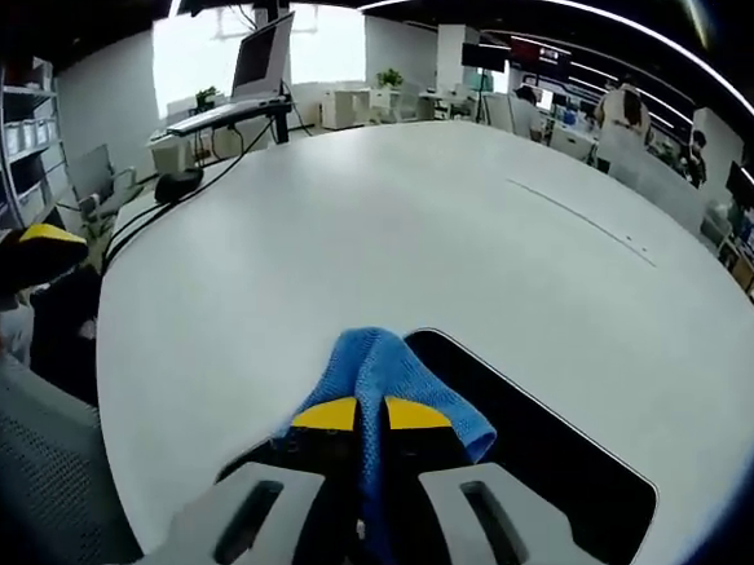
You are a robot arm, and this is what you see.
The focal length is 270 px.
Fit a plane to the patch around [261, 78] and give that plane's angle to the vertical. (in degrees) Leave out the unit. 16
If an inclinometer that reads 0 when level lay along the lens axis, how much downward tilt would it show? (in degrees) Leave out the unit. 42
